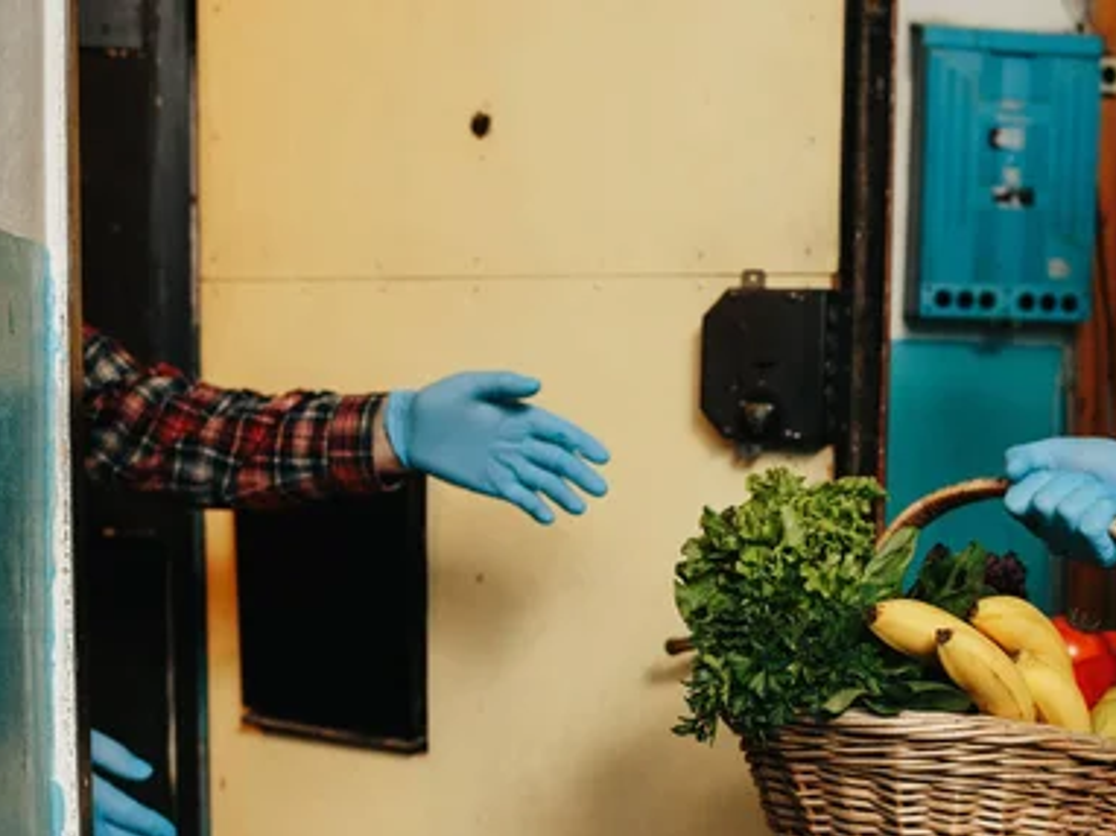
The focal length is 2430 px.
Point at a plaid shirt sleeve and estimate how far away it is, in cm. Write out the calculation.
Pixel: (223, 437)
Endpoints: (86, 410), (395, 480)
Apparent size = √((395 - 86)² + (480 - 410)²) = 317 px
Physical size ≈ 30.3 cm
Distance = focal length · physical size / apparent size = 2430 · 30.3 / 317 = 232.3 cm
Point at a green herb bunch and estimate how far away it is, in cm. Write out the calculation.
Pixel: (807, 609)
Endpoints: (693, 638), (1012, 559)
Apparent size = √((1012 - 693)² + (638 - 559)²) = 329 px
Physical size ≈ 22.8 cm
Distance = focal length · physical size / apparent size = 2430 · 22.8 / 329 = 168.4 cm
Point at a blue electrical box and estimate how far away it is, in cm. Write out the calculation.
Pixel: (1003, 176)
Endpoints: (997, 323), (1009, 33)
Apparent size = √((1009 - 997)² + (323 - 33)²) = 290 px
Physical size ≈ 26.5 cm
Distance = focal length · physical size / apparent size = 2430 · 26.5 / 290 = 222.1 cm
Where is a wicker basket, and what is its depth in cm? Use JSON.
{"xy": [980, 796], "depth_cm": 164.8}
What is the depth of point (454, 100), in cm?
242.3
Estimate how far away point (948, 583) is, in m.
1.806
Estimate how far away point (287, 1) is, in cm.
253.6
